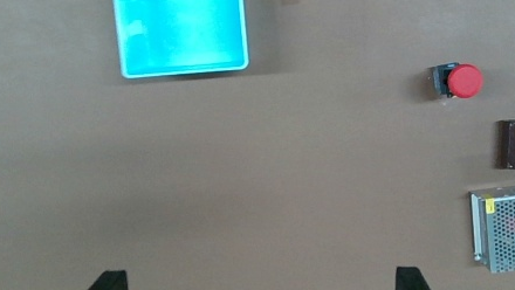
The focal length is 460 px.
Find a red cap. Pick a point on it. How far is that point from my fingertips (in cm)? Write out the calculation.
Where the fingertips would meet: pixel (264, 279), depth ~ 16.4 cm
Red cap: pixel (465, 80), depth ~ 50.8 cm
Forward = object depth - fingertip depth = 50.8 - 16.4 = 34.4 cm
Right of the fingertips ~ 20.4 cm
Down from the fingertips ~ -9.4 cm
Total distance = sqrt(forward**2 + right**2 + down**2) = sqrt(34.4**2 + 20.4**2 + (-9.4)**2) = 41.1 cm
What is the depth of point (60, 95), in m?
0.586
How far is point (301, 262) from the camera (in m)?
0.609
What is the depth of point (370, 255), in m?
0.608
